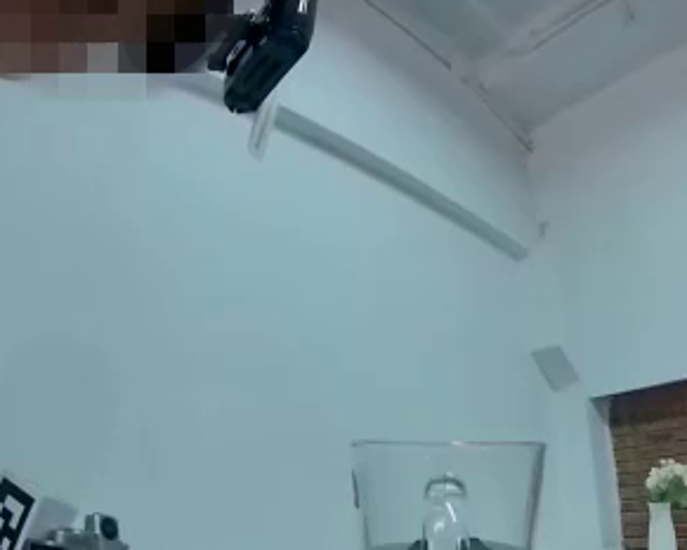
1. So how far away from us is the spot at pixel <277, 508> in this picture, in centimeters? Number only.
68.0
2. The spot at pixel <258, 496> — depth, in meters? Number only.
0.676
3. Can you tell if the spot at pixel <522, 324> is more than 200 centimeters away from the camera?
Nope.
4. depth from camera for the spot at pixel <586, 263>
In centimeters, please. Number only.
144.7
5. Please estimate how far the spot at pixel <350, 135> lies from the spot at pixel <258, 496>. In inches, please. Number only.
41.9
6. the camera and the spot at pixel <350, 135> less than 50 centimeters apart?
Nope.
